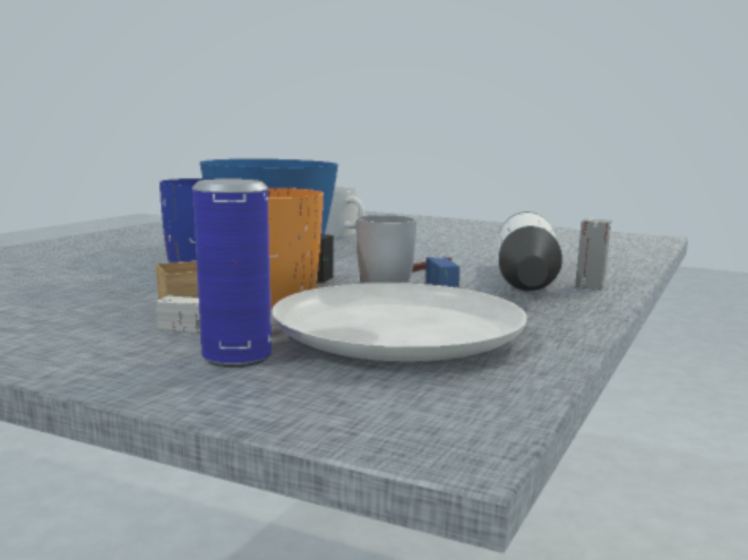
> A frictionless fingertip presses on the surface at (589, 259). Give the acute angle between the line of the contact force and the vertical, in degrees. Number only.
90
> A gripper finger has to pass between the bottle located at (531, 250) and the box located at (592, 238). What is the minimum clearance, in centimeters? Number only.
2
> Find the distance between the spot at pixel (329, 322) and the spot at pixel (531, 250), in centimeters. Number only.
25
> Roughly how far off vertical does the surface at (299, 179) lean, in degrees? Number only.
8
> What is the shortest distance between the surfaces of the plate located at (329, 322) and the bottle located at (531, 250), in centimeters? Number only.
7
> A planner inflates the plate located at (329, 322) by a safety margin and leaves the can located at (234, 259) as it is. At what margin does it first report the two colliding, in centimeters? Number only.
1
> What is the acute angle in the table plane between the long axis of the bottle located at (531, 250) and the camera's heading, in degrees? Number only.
9
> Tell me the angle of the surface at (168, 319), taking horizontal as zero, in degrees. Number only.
90
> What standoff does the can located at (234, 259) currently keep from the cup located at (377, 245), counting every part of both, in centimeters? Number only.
20
